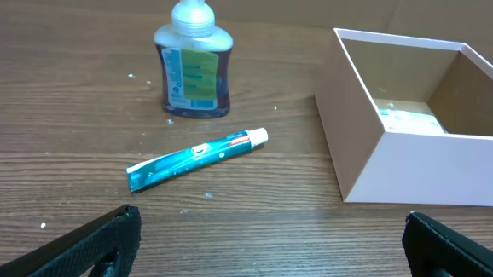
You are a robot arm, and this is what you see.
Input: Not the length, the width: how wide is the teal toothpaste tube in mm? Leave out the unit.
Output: 22
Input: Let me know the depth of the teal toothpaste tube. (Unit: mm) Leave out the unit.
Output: 270
